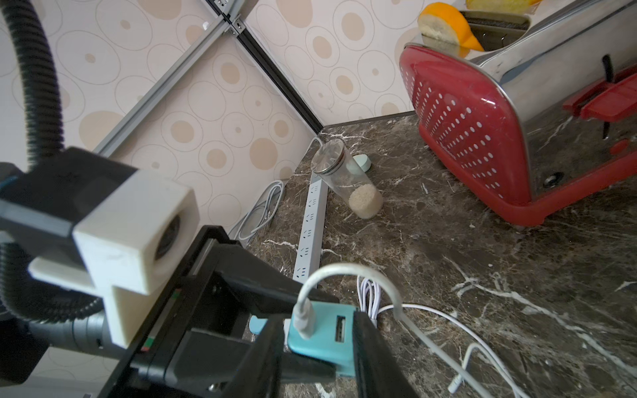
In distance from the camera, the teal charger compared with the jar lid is closer.
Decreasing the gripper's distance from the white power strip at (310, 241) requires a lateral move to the left.
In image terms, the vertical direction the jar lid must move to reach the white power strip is down.
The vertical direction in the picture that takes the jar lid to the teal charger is down.
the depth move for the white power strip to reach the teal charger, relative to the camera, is closer
